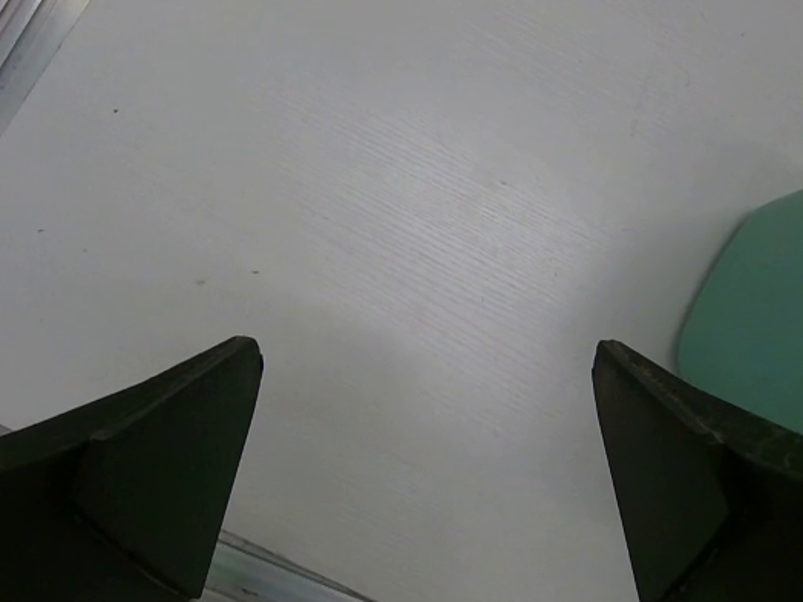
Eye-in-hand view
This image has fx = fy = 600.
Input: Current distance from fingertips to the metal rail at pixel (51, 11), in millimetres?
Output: About 407 millimetres
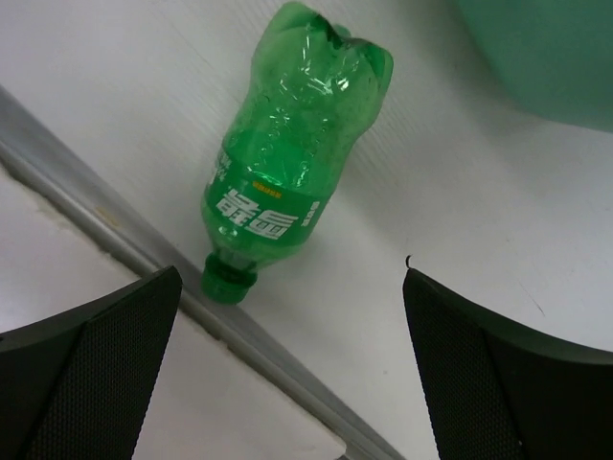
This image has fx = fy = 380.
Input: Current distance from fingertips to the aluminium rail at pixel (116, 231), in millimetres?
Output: About 143 millimetres
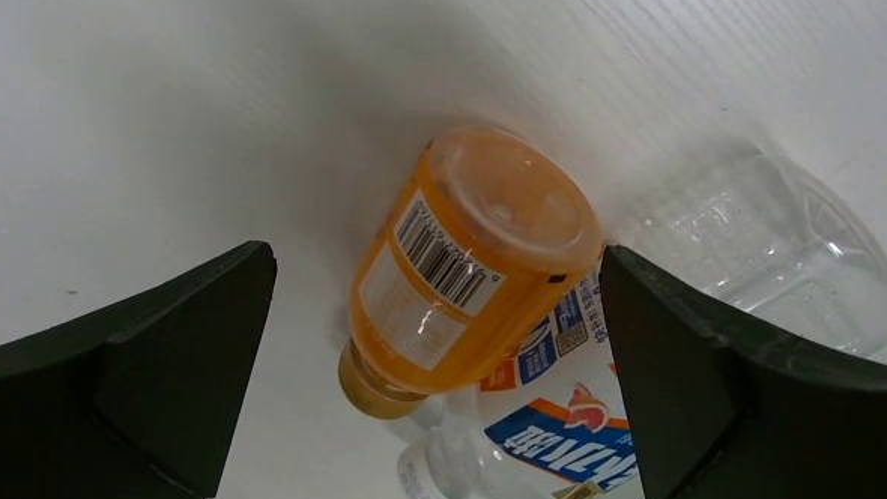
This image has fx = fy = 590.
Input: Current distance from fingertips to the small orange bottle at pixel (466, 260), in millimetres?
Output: About 16 millimetres
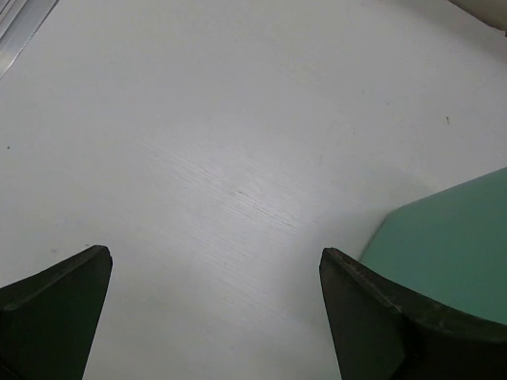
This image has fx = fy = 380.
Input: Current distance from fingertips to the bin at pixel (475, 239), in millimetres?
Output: About 221 millimetres
